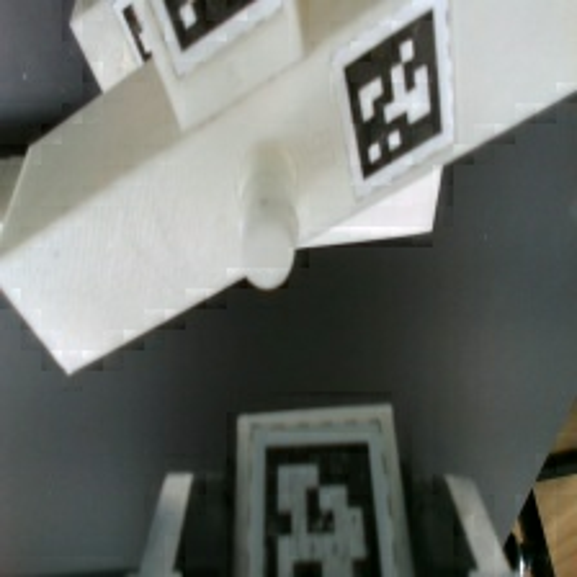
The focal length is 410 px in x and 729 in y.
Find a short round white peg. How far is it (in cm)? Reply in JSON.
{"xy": [266, 220], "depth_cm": 8.9}
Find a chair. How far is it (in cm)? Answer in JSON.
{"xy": [181, 194], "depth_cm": 10.2}
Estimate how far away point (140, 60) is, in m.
0.16
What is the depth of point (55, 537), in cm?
41.5
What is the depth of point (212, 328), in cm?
28.7
